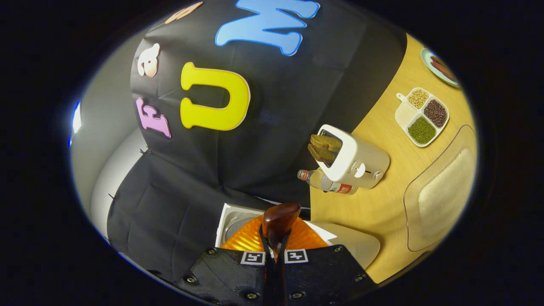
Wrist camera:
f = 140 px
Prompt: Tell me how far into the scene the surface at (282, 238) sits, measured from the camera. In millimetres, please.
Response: 92mm

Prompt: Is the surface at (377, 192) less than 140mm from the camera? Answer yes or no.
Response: no

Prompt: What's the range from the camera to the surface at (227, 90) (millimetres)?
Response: 441mm

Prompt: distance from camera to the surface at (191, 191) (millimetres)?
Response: 772mm

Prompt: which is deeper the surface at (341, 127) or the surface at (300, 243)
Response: the surface at (341, 127)

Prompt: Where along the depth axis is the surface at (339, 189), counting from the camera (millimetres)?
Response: 386mm

